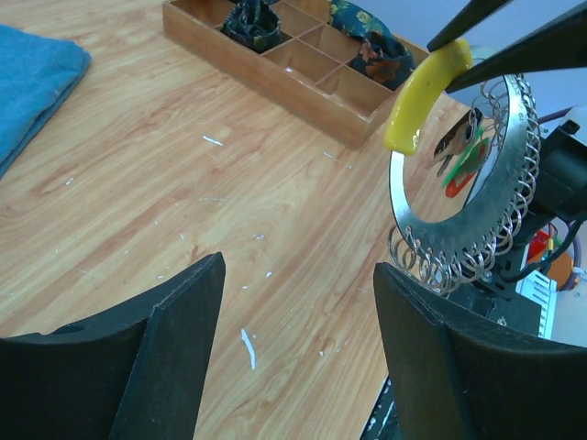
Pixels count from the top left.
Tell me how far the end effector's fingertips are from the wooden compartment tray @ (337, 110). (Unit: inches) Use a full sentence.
The gap between the jaw tips and the wooden compartment tray @ (337, 110) is about 13.7 in.
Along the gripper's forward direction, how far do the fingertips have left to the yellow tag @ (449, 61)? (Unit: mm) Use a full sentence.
The yellow tag @ (449, 61) lies ahead of the gripper tips, along the gripper axis, by 91 mm.
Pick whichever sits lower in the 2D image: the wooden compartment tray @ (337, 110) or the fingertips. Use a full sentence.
In the 2D image, the fingertips appear lower than the wooden compartment tray @ (337, 110).
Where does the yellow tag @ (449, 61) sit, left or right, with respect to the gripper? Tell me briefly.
Measured against the claw, the yellow tag @ (449, 61) lies right.
